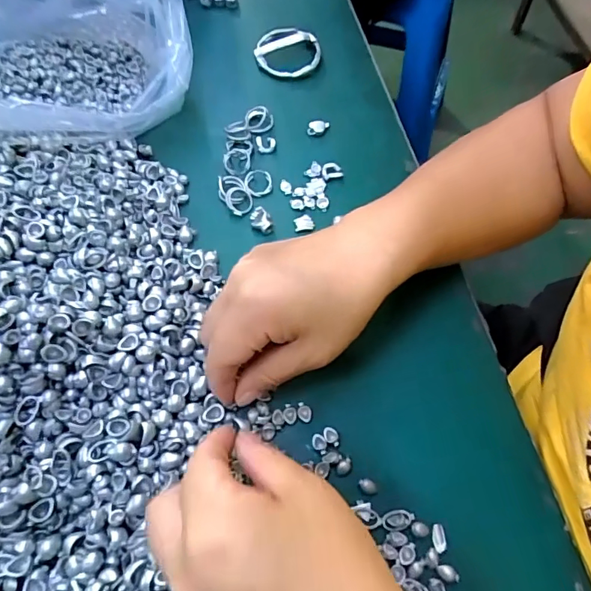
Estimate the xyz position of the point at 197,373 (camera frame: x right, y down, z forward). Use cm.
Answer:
(-5.8, 4.7, 28.4)

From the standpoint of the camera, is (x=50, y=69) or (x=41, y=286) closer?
(x=41, y=286)

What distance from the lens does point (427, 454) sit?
0.267 metres

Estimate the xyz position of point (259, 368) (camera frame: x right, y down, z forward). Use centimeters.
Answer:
(-1.9, 4.0, 25.6)

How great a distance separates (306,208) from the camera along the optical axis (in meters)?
0.351

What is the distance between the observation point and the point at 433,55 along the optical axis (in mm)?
1021

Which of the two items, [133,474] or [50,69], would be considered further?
[50,69]

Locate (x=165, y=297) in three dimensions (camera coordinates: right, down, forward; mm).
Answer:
(-82, 1, 302)

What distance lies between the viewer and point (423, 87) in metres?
1.076

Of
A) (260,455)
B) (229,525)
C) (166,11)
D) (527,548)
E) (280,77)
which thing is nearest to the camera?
(229,525)

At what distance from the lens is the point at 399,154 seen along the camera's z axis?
37.3 centimetres

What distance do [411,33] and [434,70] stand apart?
6.49 inches

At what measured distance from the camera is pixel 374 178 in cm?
36.4

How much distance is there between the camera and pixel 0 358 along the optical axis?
0.852 feet

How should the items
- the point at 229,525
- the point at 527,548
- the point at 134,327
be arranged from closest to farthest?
the point at 229,525 < the point at 527,548 < the point at 134,327

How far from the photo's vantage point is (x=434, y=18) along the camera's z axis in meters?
0.935

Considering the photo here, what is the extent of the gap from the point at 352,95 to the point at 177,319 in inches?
9.90

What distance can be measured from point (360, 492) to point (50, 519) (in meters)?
0.162

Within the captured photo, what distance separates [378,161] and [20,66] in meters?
0.305

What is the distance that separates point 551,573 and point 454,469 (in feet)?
0.215

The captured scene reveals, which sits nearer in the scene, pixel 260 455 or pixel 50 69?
pixel 260 455

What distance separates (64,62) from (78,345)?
0.276 metres

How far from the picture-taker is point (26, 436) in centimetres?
26.0
